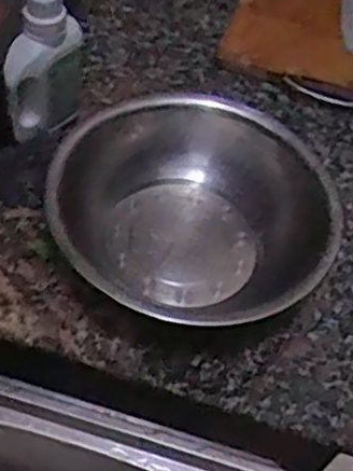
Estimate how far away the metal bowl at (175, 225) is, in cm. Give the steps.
Edges: (46, 210), (342, 212)
Physical size: about 30.0 cm
Apparent size = sqrt((342 - 46)^2 + (212 - 210)^2) = 296 px
Focal length: about 710 px
Depth = focal length * physical size / apparent size = 710 * 30.0 / 296 = 72.0 cm
